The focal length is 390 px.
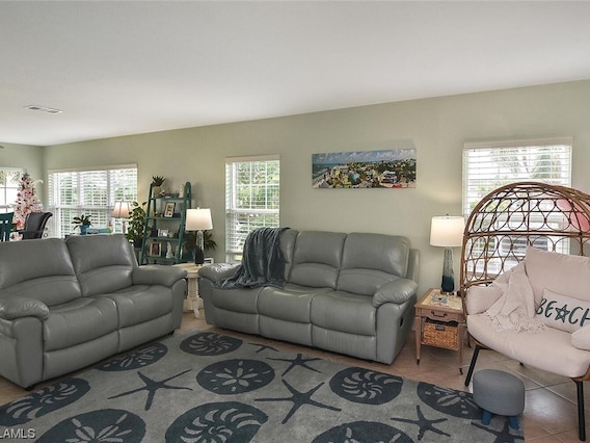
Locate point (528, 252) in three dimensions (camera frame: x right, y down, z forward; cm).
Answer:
(192, 25, 320)

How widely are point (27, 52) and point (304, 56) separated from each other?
2038 mm

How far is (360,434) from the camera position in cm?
236

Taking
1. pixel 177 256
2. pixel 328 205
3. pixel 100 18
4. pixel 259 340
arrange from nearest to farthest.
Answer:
pixel 100 18
pixel 259 340
pixel 328 205
pixel 177 256

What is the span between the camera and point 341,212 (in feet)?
15.2

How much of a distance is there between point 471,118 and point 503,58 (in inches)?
38.1

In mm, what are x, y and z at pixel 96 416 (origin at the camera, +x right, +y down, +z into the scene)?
(-1291, 1264, 2559)

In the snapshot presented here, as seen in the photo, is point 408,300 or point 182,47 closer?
point 182,47

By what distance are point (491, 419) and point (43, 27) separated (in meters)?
3.78

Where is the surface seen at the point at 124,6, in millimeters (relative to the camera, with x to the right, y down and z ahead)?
(-956, -1201, 2206)

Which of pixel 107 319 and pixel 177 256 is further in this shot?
pixel 177 256

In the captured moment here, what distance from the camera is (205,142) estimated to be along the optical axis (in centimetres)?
570

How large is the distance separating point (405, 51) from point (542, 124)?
170cm

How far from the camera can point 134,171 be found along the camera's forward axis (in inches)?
258

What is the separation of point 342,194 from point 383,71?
167 cm

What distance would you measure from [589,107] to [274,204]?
345 cm

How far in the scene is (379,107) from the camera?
4.34m

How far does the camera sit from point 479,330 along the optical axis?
2.92 metres

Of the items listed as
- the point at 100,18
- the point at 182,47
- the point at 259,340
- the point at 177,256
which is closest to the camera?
the point at 100,18

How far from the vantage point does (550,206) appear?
3.59 meters

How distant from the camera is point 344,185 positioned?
15.1 feet

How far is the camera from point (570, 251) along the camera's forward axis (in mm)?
3543
